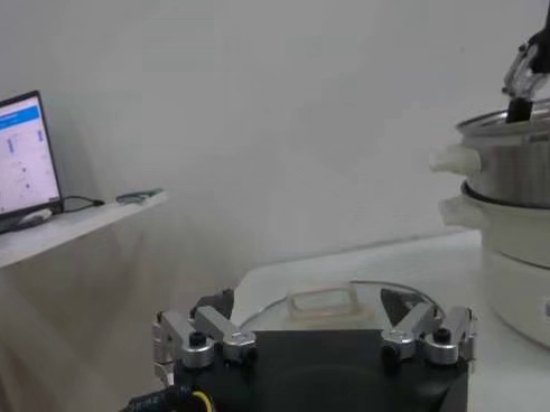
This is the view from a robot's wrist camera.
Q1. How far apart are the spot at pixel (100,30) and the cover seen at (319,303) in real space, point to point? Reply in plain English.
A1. 69.7 cm

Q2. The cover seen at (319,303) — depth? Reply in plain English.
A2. Roughly 46.6 cm.

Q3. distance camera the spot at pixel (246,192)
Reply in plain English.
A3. About 76.8 cm from the camera.

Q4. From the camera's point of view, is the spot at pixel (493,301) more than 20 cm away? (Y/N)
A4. Y

